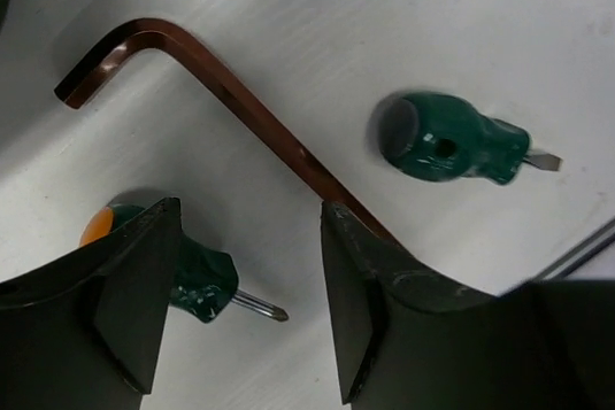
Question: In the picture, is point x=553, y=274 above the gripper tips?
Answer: No.

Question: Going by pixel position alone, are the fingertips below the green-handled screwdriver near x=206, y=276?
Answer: No.

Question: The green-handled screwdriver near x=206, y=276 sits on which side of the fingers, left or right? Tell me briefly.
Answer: For the green-handled screwdriver near x=206, y=276, it's left.

